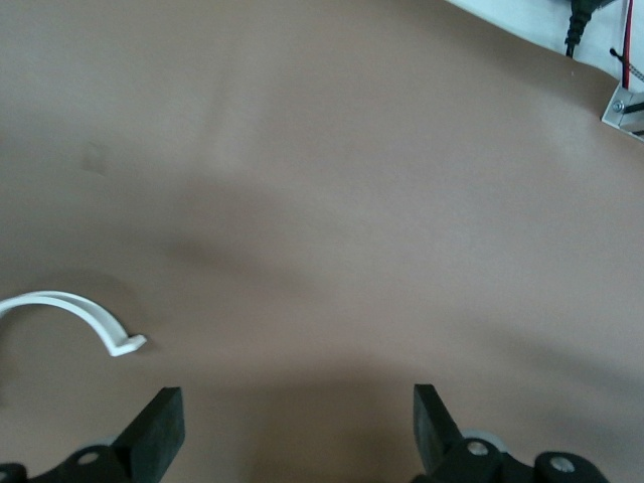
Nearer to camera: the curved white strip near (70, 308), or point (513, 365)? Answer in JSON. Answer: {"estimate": "curved white strip near (70, 308)"}
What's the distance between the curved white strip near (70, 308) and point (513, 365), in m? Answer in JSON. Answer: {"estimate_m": 0.489}
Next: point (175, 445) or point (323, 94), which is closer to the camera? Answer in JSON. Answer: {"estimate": "point (175, 445)"}
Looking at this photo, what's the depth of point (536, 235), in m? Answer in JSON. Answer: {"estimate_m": 0.439}
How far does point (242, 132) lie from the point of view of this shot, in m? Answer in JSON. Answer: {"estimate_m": 0.400}
